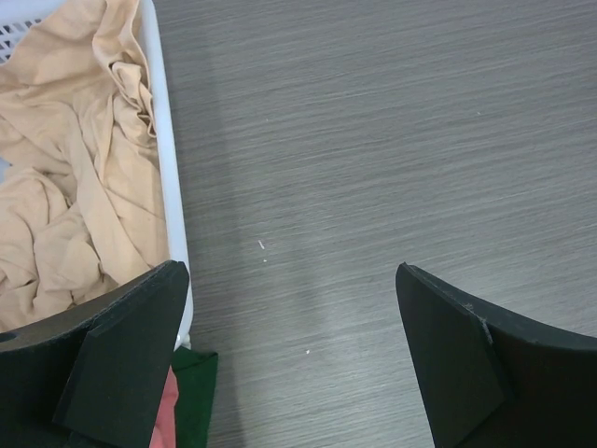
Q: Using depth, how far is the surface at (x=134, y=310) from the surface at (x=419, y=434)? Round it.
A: Approx. 0.34 meters
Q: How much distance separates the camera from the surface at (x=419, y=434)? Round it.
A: Approx. 0.35 meters
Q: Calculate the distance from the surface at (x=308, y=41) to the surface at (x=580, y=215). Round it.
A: Approx. 0.37 meters
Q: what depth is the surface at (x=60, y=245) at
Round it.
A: Approx. 0.33 meters
